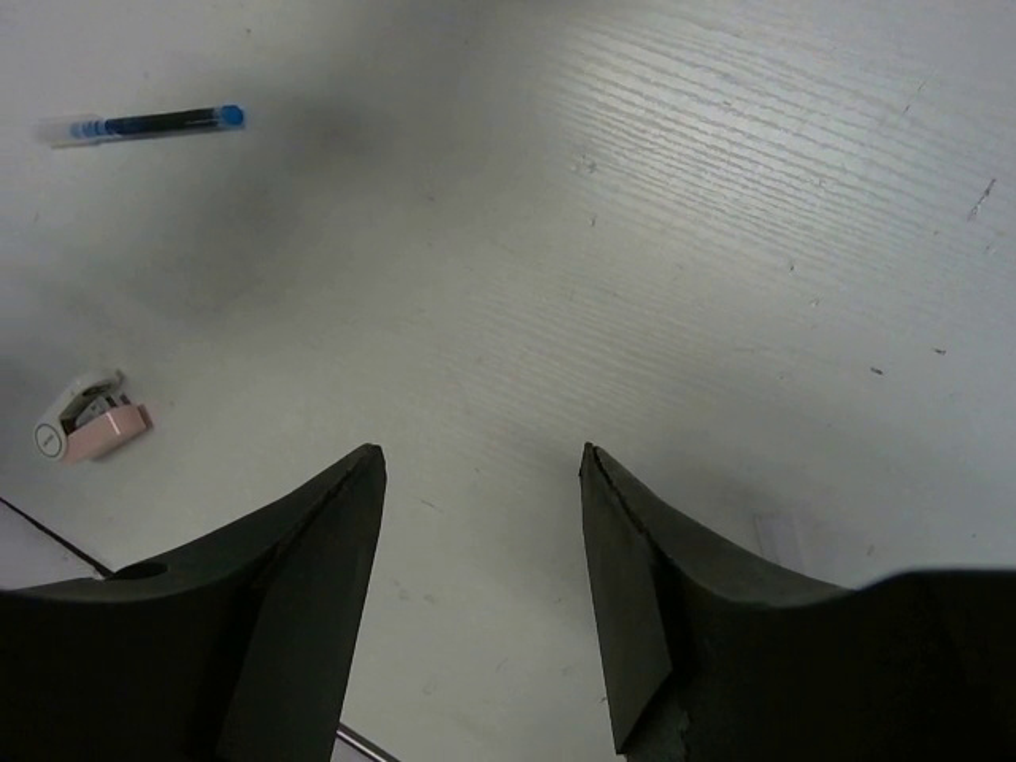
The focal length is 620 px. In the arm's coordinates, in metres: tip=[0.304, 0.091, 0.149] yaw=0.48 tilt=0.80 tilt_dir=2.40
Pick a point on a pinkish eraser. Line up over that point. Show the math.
Pinkish eraser: pixel (121, 424)
Going straight down, the gripper lands at: (597, 386)
Error right in the picture ≈ -0.274 m
Error up in the picture ≈ -0.037 m
Picture right, in the arm's axes = (cos(yaw), sin(yaw)) = (cos(0.48), sin(0.48)) = (0.887, 0.462)
Picture up, in the arm's axes = (-sin(yaw), cos(yaw)) = (-0.462, 0.887)
Move = error right × picture right + error up × picture up = -0.274 × (0.887, 0.462) + (-0.037) × (-0.462, 0.887) = (-0.226, -0.159) m
Target = tip + move = (0.304, 0.091) + (-0.226, -0.159) = (0.078, -0.068) m
Distance to move = √((-0.226)² + (-0.159)²) = 0.276 m
Already lined up (within 0.02 m)? 0.276 ≥ 0.02, so no
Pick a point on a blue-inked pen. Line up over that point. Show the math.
Blue-inked pen: pixel (80, 130)
Going straight down, the gripper lands at: (597, 386)
Error right in the picture ≈ -0.301 m
Error up in the picture ≈ 0.131 m
Picture right, in the arm's axes = (cos(yaw), sin(yaw)) = (cos(0.48), sin(0.48)) = (0.887, 0.462)
Picture up, in the arm's axes = (-sin(yaw), cos(yaw)) = (-0.462, 0.887)
Move = error right × picture right + error up × picture up = -0.301 × (0.887, 0.462) + 0.131 × (-0.462, 0.887) = (-0.328, -0.023) m
Target = tip + move = (0.304, 0.091) + (-0.328, -0.023) = (-0.024, 0.068) m
Distance to move = √((-0.328)² + (-0.023)²) = 0.329 m
Already lined up (within 0.02 m)? 0.329 ≥ 0.02, so no
